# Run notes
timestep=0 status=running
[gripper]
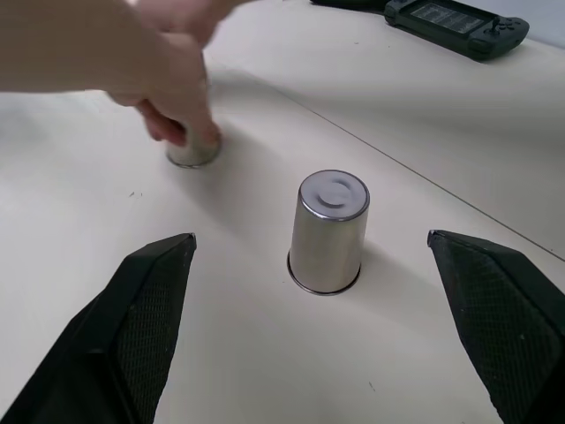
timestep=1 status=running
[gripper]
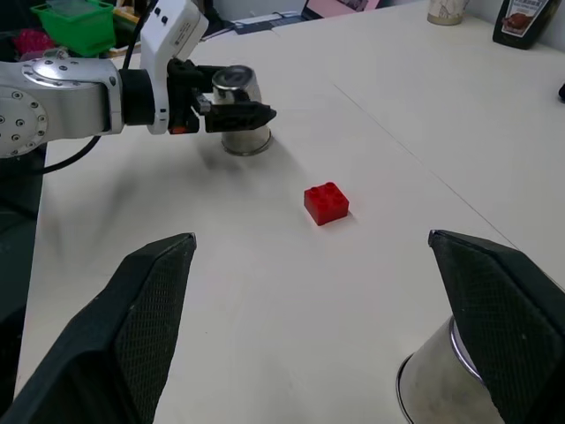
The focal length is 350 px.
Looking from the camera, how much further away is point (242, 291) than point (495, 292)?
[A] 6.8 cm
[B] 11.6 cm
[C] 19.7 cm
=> [C] 19.7 cm
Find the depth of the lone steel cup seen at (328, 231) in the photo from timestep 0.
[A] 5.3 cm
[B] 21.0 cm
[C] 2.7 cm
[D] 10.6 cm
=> [B] 21.0 cm
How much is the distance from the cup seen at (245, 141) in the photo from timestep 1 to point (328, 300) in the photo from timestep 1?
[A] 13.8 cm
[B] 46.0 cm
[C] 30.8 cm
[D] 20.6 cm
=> [D] 20.6 cm
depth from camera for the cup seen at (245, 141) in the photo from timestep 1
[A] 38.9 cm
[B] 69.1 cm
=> [A] 38.9 cm
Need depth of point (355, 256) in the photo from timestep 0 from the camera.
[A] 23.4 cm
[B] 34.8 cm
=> [A] 23.4 cm
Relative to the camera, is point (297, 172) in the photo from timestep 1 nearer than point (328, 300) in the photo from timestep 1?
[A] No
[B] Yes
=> [A] No
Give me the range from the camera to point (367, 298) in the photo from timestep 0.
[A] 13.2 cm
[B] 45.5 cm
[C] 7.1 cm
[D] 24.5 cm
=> [D] 24.5 cm
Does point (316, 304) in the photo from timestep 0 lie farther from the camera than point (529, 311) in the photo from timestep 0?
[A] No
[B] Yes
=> [B] Yes
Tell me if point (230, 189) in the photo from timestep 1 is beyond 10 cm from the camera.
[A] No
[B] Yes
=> [B] Yes
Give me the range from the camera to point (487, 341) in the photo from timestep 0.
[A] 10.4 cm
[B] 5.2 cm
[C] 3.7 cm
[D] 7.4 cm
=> [D] 7.4 cm
